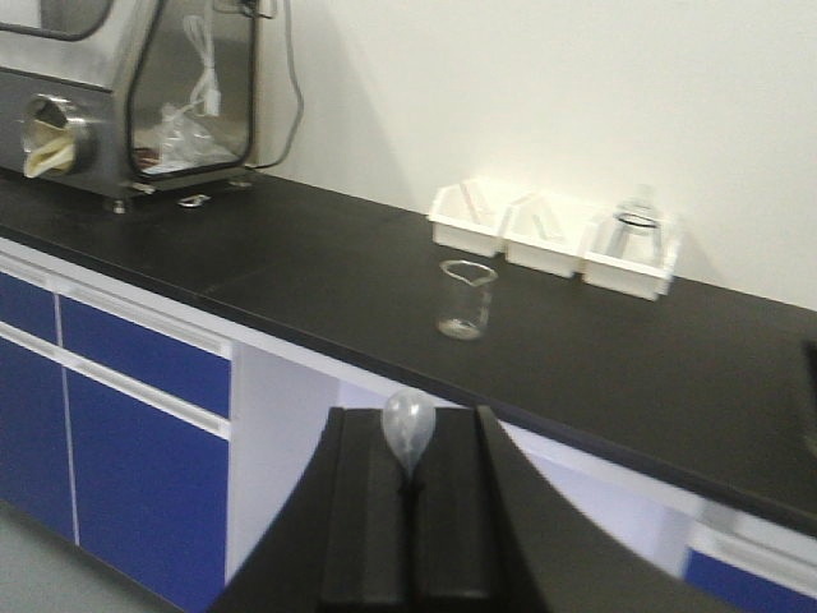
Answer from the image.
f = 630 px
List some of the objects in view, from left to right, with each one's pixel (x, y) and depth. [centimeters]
1. blue cabinet: [26, 307], 116.6 cm
2. blue cabinet: [35, 478], 132.5 cm
3. metal glove box: [116, 100], 118.2 cm
4. blue cabinet: [151, 485], 116.6 cm
5. clear plastic bag: [183, 142], 143.1 cm
6. blue cabinet: [195, 376], 103.0 cm
7. clear glass beaker: [466, 285], 91.4 cm
8. white plastic tray: [470, 215], 141.9 cm
9. white plastic tray: [548, 233], 144.1 cm
10. white plastic tray: [637, 272], 118.6 cm
11. blue cabinet: [752, 593], 71.1 cm

